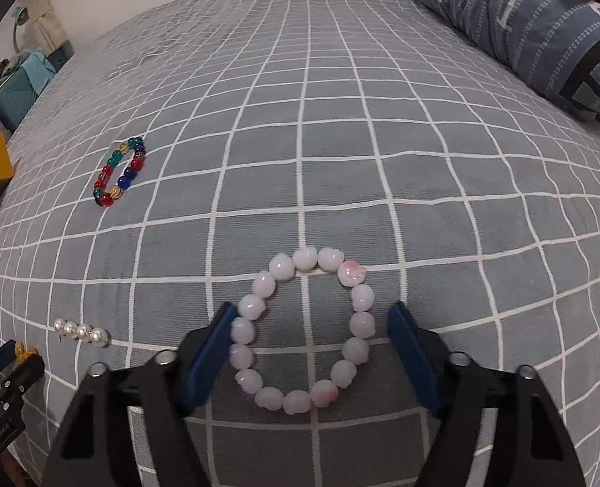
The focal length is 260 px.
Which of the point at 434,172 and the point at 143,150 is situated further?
the point at 143,150

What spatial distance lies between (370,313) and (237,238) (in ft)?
0.249

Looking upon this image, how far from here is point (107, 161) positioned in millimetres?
175

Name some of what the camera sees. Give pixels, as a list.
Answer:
- pearl pin [81,332]
- pale pink bead bracelet [305,258]
- multicoloured bead bracelet [119,172]
- folded quilt [538,32]

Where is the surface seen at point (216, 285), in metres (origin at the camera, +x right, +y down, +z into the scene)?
(-0.041, 0.020, 0.121)

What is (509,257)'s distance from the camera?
0.110m

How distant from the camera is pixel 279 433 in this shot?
8.9 cm

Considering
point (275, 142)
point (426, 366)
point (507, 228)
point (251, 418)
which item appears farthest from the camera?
point (275, 142)

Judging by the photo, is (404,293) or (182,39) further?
(182,39)

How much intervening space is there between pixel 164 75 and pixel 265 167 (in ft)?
0.966

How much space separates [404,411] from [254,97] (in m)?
0.243

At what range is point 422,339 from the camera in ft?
0.255

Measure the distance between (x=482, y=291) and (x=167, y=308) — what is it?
162 millimetres

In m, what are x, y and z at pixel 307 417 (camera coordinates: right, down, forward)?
(0.002, 0.074, 0.091)

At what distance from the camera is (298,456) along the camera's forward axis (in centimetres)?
8.3

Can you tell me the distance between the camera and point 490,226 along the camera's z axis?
11.9 centimetres

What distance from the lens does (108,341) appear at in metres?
0.109

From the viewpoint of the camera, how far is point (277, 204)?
0.139 meters
